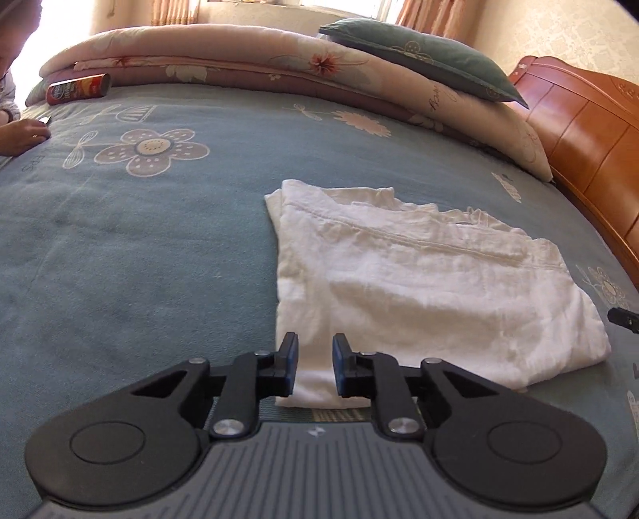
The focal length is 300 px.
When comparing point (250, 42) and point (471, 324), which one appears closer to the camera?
point (471, 324)

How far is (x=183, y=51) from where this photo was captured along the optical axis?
24.27 inches

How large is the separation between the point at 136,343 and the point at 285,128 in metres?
0.453

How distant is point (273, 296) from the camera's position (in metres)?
0.232

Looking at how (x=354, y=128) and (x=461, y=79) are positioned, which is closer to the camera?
(x=354, y=128)

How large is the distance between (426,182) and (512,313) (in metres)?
0.283

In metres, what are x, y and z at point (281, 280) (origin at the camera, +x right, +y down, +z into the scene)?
(-0.026, 0.008, 0.227)

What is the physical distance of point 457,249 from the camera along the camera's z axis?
337 millimetres

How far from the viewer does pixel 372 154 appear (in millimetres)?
502

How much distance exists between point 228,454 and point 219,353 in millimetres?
146

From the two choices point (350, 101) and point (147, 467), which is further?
point (350, 101)

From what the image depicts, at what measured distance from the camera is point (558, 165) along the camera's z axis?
886mm

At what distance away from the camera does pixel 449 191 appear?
477 mm

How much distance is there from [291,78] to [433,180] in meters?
0.506

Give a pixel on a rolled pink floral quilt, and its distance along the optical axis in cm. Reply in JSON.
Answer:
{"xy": [255, 64], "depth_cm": 67.1}

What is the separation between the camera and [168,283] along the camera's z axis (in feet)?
0.708

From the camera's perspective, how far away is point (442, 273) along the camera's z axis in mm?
299

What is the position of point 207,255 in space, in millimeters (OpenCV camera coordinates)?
(-94, -13, 246)

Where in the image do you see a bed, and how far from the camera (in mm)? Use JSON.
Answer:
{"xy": [119, 248], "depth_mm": 227}
